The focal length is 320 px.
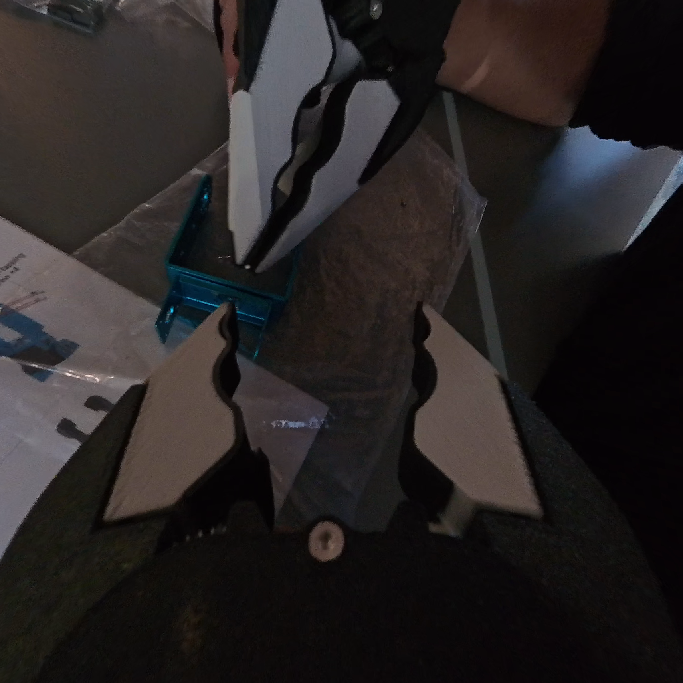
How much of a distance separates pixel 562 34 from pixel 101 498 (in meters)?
0.423

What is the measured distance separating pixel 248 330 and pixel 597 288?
0.298 m

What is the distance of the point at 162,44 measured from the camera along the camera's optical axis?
0.684 ft

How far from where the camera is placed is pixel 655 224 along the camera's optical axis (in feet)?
0.802

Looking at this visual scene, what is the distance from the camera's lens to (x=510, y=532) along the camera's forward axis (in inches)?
2.31

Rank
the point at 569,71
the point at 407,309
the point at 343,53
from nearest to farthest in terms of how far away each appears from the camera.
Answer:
the point at 343,53, the point at 407,309, the point at 569,71

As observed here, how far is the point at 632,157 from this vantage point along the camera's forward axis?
415mm

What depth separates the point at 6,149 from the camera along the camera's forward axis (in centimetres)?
15.1

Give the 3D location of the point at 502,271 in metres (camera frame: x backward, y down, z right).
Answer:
(-0.250, -0.055, 0.123)

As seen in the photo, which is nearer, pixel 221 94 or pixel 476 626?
pixel 476 626

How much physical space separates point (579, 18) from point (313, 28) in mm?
294

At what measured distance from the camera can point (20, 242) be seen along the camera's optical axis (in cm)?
14.0

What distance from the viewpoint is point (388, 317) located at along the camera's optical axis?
0.650 ft

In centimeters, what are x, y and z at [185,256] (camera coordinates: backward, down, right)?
(-16.1, -4.4, -8.1)

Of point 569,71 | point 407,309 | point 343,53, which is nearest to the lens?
point 343,53

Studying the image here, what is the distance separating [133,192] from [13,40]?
4.62 inches

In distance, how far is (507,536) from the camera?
5.8cm

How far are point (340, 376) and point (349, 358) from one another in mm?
12

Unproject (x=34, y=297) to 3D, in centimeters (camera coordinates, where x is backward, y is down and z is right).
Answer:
(-13.5, -2.0, -13.4)

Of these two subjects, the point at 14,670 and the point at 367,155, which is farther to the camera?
the point at 367,155

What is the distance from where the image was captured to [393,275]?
0.211 meters

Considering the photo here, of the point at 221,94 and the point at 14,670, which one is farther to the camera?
the point at 221,94
